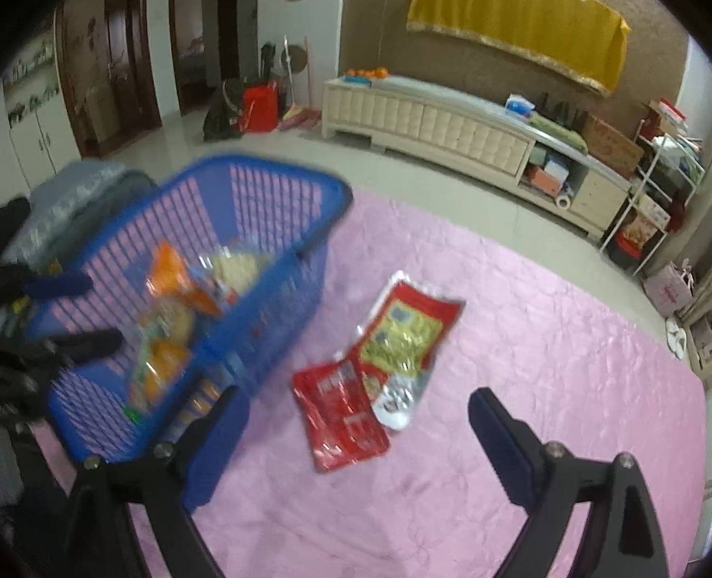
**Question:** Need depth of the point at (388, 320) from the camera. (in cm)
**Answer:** Roughly 27.7 centimetres.

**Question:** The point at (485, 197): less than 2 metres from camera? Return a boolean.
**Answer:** true

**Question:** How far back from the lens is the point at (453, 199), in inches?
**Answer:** Estimated at 47.2 inches.

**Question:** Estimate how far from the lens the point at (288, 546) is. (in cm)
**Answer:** 15.1 centimetres from the camera.

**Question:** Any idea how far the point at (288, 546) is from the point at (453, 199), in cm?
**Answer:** Roughly 129.9 centimetres.

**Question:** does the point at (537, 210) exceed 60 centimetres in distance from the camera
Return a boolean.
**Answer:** true

